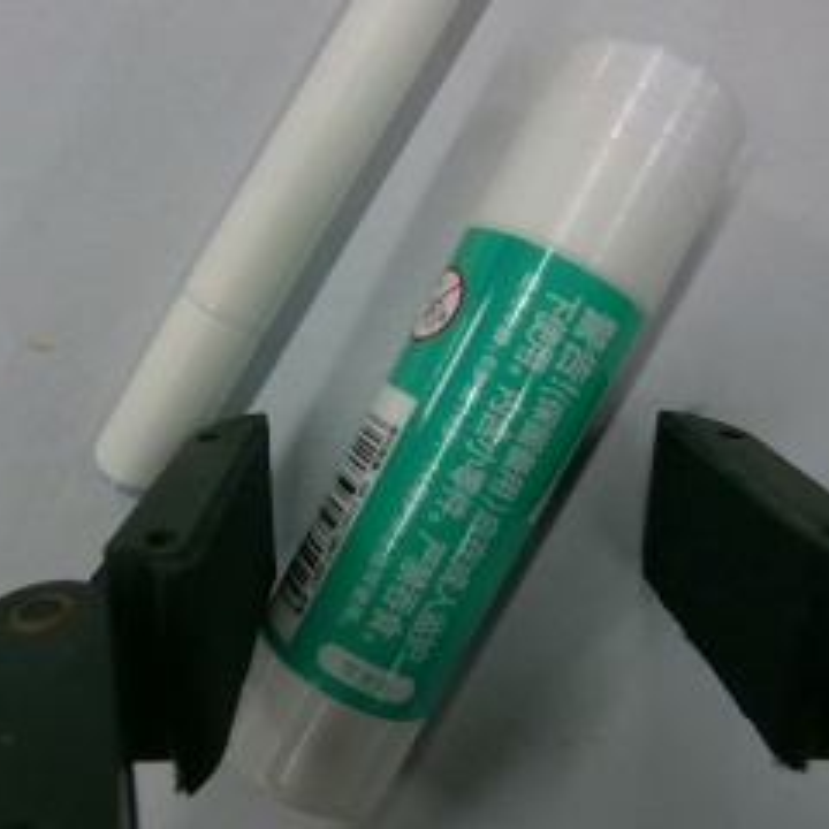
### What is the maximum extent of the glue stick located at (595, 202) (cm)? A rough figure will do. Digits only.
10

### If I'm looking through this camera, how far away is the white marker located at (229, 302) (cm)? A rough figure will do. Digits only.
10

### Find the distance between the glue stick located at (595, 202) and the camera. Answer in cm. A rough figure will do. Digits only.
8

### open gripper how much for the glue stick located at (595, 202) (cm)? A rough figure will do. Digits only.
2

